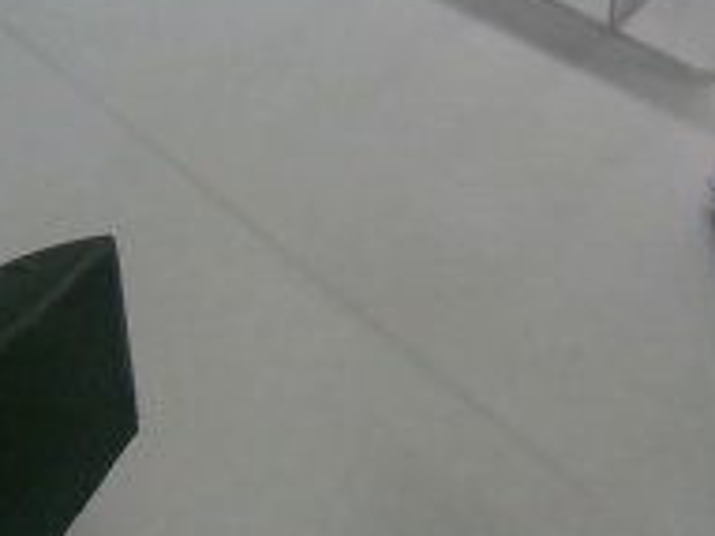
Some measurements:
> The spot at <99, 189> further away than the spot at <593, 417>?
(A) Yes
(B) No
A
> I need to know: is the spot at <31, 99> nearer the camera than the spot at <278, 204> is?
(A) Yes
(B) No
B
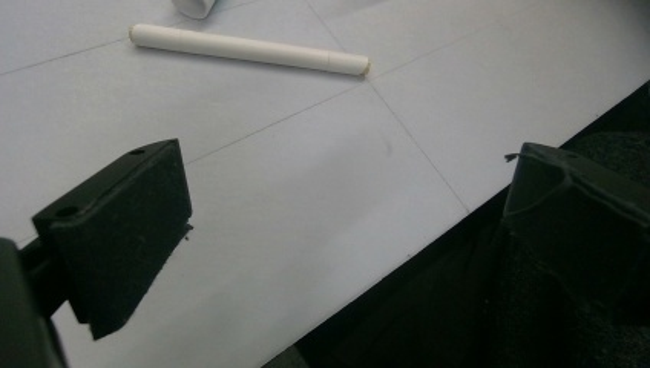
> The spot at <463, 66> further away than the pen at <250, 51>?
(A) No
(B) Yes
B
> I need to know: is the spot at <462, 328> nearer the camera than the spot at <620, 17> is?
(A) Yes
(B) No
A
